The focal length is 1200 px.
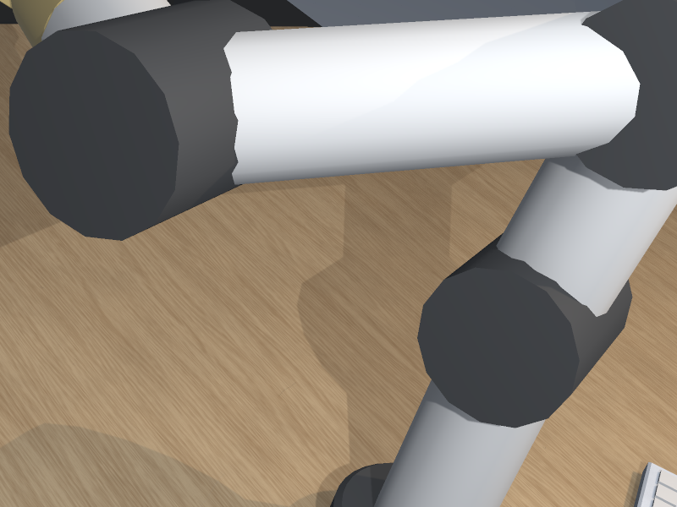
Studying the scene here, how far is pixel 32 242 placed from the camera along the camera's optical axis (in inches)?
35.93

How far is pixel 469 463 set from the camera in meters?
0.664

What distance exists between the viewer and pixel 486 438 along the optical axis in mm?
655

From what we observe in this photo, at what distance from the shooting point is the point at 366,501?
73.1 centimetres

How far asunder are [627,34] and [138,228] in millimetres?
231

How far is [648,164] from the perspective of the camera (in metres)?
0.547

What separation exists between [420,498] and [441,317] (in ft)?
0.403

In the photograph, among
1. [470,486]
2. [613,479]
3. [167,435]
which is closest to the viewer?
[470,486]

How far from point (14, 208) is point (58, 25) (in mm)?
423

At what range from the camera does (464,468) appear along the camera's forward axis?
0.666 metres

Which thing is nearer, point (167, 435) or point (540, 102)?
point (540, 102)

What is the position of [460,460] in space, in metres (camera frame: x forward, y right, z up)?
(0.664, 0.067, -0.115)

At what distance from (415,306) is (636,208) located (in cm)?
44.9

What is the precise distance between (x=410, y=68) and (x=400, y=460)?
271 millimetres

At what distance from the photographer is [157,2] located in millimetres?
547

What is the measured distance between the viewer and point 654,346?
109.2 cm

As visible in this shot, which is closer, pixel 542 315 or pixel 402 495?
pixel 542 315

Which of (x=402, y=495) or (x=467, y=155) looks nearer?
(x=467, y=155)

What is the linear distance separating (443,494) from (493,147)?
0.229 metres

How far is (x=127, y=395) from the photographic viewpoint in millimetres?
797

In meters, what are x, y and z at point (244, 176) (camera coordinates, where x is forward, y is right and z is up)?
(0.523, -0.041, 0.034)

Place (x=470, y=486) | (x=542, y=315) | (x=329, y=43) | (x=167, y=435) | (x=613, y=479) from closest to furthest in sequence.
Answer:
(x=329, y=43) < (x=542, y=315) < (x=470, y=486) < (x=167, y=435) < (x=613, y=479)

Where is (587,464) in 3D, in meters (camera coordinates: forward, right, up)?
(0.902, 0.187, -0.158)
